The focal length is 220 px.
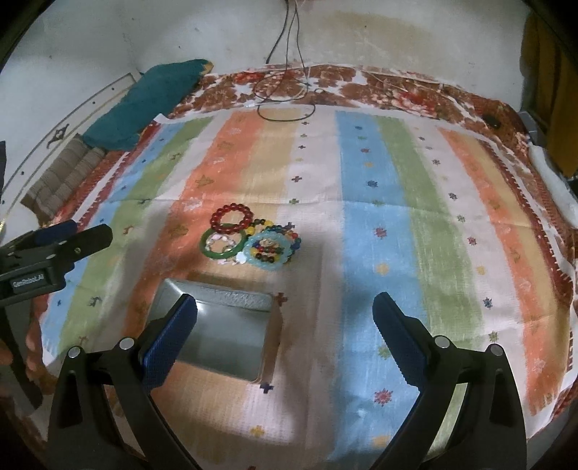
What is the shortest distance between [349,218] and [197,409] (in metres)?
0.34

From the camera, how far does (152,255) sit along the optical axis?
324mm

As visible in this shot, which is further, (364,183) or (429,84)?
(429,84)

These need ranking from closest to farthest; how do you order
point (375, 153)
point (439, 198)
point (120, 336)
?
point (120, 336)
point (439, 198)
point (375, 153)

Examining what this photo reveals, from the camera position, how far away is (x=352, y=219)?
339 millimetres

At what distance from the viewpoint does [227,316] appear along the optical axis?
26.5 centimetres

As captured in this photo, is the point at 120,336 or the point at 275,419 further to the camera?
the point at 120,336

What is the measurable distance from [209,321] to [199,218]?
0.609 ft

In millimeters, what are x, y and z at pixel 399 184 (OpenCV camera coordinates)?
(213, -100, 383)

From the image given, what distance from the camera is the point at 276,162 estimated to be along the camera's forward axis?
0.45 m

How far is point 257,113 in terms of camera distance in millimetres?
596

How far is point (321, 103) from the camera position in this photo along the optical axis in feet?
2.04

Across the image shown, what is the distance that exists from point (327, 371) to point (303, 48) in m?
1.07

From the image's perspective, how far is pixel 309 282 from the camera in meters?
0.29

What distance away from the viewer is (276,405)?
19.4cm

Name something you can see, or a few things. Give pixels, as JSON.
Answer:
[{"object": "red bead bracelet", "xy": [232, 216]}, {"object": "light blue bead bracelet", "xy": [270, 250]}, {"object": "green bangle", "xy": [223, 245]}]

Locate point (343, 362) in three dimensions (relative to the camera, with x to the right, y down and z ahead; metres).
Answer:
(0.063, 0.143, 0.220)

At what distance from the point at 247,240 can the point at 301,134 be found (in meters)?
0.32
